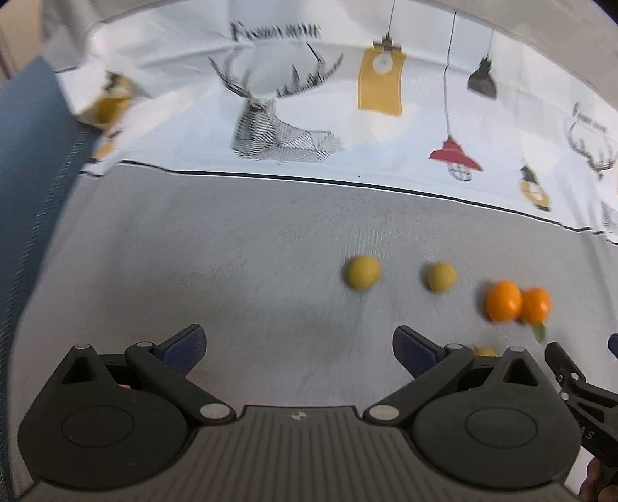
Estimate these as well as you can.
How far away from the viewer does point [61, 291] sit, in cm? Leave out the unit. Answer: 20.6
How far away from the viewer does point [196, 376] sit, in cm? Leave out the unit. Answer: 20.3
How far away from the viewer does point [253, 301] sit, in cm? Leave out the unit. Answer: 23.3
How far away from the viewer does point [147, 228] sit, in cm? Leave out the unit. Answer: 25.3
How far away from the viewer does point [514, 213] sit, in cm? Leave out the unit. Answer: 28.5
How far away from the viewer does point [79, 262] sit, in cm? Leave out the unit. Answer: 22.4
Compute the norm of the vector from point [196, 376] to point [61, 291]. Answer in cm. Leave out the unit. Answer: 16.3
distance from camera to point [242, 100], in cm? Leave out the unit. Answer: 32.8
